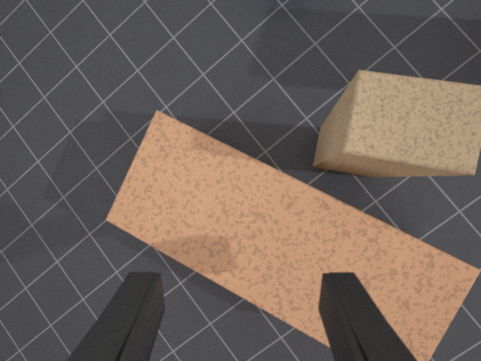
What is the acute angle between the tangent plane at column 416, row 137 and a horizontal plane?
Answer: 0 deg
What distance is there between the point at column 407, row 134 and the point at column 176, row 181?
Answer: 10.8 cm
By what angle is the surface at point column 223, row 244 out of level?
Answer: 0 deg
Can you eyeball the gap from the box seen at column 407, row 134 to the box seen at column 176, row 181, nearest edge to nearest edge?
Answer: 1.4 cm
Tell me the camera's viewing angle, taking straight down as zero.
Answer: 9 deg
